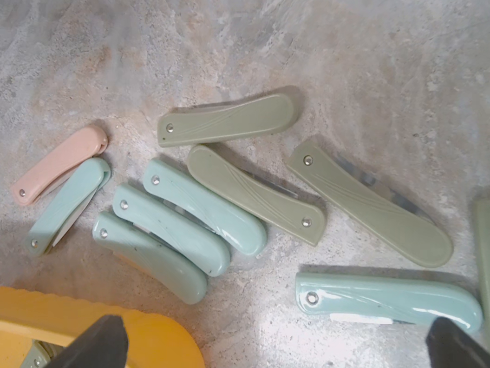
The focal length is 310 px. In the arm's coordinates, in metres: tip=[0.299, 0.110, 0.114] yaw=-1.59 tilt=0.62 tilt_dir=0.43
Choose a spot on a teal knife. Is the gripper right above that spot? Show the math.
Teal knife: at (352, 298)
Where the gripper would land: (324, 253)
Offset right in the image: about 0.017 m
Offset up in the image: about -0.020 m
Image right, in the arm's axes = (cos(yaw), sin(yaw)) = (cos(-1.59), sin(-1.59)) = (-0.019, -1.000)
Image up, in the arm's axes = (-sin(yaw), cos(yaw)) = (1.000, -0.019)
Move = offset right * image right + offset up * image up = 0.017 * (-0.019, -1.000) + (-0.020) * (1.000, -0.019) = (-0.020, -0.017) m
Target = tip + move = (0.299, 0.110) + (-0.020, -0.017) = (0.279, 0.093) m
Distance to move = sqrt((-0.020)^2 + (-0.017)^2) = 0.026 m
Lined up (within 0.02 m)? 0.026 >= 0.02, so no
